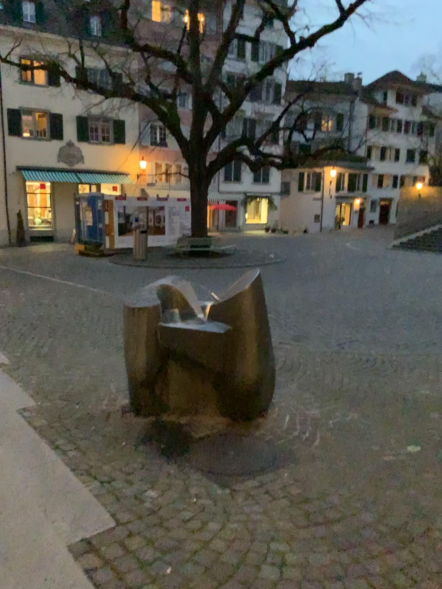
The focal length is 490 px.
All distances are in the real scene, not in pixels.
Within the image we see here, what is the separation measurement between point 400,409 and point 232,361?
1.64m

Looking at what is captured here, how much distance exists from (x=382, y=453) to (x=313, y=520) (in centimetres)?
111

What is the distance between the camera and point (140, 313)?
3797mm

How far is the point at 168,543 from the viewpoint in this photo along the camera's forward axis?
2.20m

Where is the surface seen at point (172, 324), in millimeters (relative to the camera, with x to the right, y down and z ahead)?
(-361, 278, 3725)

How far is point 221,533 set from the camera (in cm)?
230

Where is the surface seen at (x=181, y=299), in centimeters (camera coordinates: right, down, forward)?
(-33, 10, 419)

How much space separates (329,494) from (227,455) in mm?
767

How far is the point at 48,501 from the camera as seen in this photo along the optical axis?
243cm

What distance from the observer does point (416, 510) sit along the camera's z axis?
8.57ft

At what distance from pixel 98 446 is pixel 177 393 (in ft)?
2.64

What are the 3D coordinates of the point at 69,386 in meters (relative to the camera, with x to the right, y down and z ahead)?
(-1.36, 0.89, 4.41)

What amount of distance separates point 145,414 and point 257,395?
2.99 ft

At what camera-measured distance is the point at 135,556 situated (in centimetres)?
209

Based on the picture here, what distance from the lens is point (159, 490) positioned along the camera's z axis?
270 centimetres

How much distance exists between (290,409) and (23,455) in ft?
7.18

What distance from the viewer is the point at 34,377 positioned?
178 inches

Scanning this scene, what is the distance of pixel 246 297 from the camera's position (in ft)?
12.2
